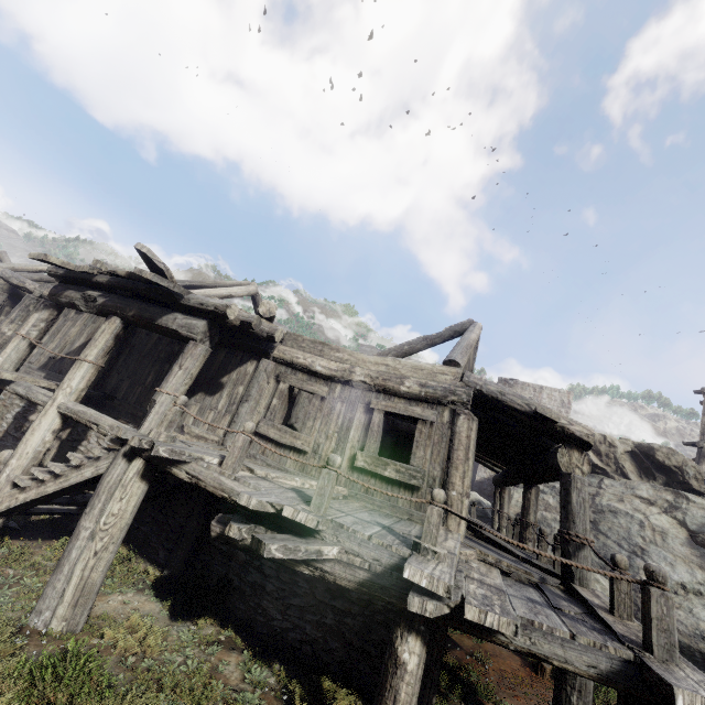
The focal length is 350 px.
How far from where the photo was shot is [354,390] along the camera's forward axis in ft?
25.2

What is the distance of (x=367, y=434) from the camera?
7.20 meters

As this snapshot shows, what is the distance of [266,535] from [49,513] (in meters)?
6.19

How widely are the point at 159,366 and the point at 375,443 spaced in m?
6.18

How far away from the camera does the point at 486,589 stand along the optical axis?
14.0ft

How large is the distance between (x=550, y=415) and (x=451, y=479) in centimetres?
209

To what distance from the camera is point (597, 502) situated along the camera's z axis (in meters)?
14.6

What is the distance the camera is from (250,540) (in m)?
4.56

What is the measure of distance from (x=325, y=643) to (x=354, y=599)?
2.67 ft

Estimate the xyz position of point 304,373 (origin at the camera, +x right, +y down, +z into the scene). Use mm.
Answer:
(-1123, 503, 8258)

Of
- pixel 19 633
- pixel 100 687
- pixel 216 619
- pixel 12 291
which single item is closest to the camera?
pixel 100 687

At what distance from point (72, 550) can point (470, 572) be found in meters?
5.76

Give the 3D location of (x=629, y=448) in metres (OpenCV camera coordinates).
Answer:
(12.15, 4.23, 15.46)

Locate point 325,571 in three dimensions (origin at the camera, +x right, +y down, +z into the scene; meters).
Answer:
(-0.32, 2.63, 4.23)

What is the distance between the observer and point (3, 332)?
450 inches

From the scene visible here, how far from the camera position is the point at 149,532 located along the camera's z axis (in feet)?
24.4

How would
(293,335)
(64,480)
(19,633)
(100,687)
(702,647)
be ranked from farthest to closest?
1. (702,647)
2. (293,335)
3. (64,480)
4. (19,633)
5. (100,687)

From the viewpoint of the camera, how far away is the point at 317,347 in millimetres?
8359

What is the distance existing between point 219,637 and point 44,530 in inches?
189

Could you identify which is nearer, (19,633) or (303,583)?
(19,633)

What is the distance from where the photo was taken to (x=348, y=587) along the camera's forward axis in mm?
4152

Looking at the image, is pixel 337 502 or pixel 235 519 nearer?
pixel 235 519

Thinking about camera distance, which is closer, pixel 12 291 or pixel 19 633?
pixel 19 633
